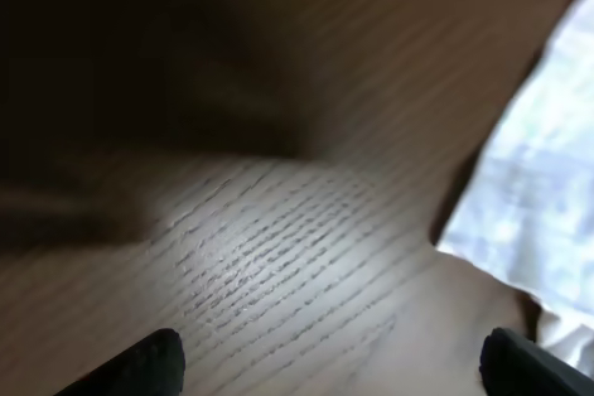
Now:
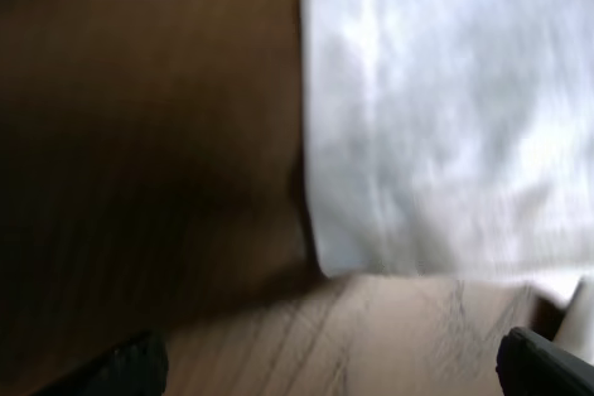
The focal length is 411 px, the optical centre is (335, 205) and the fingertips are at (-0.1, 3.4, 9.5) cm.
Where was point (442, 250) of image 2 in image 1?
[535, 271]
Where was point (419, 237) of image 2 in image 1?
[525, 254]
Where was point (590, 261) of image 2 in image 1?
out of view
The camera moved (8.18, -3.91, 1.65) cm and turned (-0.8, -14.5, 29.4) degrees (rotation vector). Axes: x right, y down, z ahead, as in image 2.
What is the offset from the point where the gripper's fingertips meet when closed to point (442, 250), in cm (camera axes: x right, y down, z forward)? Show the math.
In image 1: (535, 271)
Lens distortion: small
Without the rotation = (535, 271) rotated by (0.8, 14.5, -29.4) degrees = (688, 121)
Parallax in x = 688 - 442 = 246 px
Pixels from centre = 688 - 335 = 353 px
Depth = (focal length * move right - pixels from centre * move ahead) / parallax = (411 * 8.18 - 353 * 1.65) / 246 = (3361.98 - 582.45) / 246 = 2779.53 / 246 = 11.3 cm
Right of the camera = (x - centre x) * depth / focal length = (442 - 335) * 11.3 / 411 = 2.9 cm
Down from the camera = (y - centre y) * depth / focal length = (250 - 205) * 11.3 / 411 = 1.2 cm
From the fingertips = (right, down, depth) - fingertips = (2.9, 1.2, 11.3) - (-0.1, 3.4, 9.5) = (3.0, -2.2, 1.8) cm
Is that point where the fingertips would close? no
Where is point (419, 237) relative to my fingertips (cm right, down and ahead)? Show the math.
In image 1: (525, 254)
Lens distortion: small
Without the rotation = (525, 254) rotated by (0.8, 14.5, -29.4) degrees = (665, 110)
Parallax in x = 665 - 419 = 246 px
Pixels from centre = 665 - 335 = 330 px
Depth = (focal length * move right - pixels from centre * move ahead) / parallax = (411 * 8.18 - 330 * 1.65) / 246 = (3361.98 - 544.5) / 246 = 2817.48 / 246 = 11.5 cm
Right of the camera = (x - centre x) * depth / focal length = (419 - 335) * 11.5 / 411 = 2.4 cm
Down from the camera = (y - centre y) * depth / focal length = (237 - 205) * 11.5 / 411 = 0.9 cm
From the fingertips = (right, down, depth) - fingertips = (2.4, 0.9, 11.5) - (-0.1, 3.4, 9.5) = (2.5, -2.5, 2.0) cm
Is that point where the fingertips would close? no
